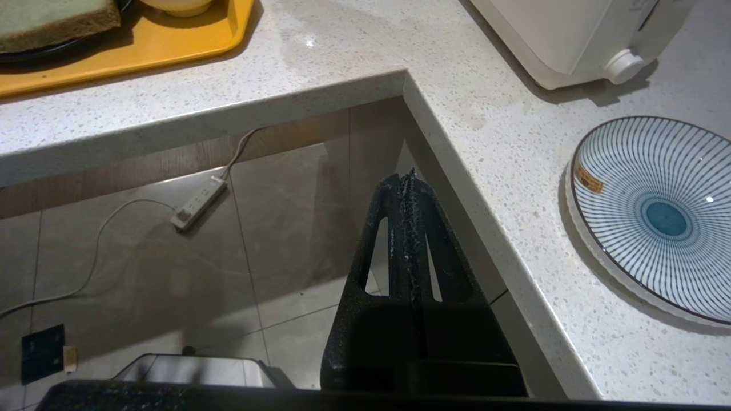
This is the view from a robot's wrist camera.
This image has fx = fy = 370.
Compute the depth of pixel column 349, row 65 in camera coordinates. 38.4 centimetres
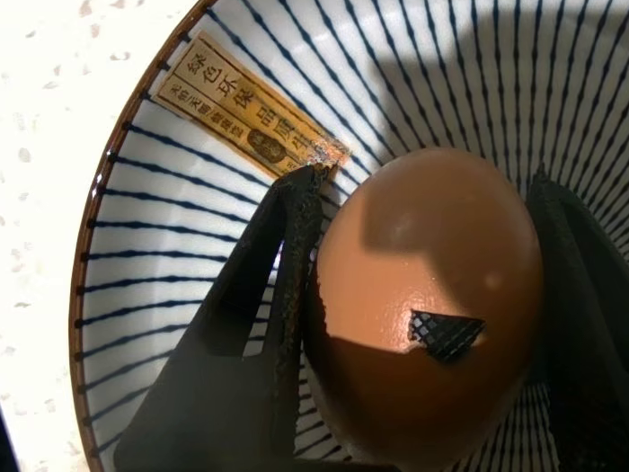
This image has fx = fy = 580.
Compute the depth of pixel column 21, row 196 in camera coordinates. 14.0 centimetres
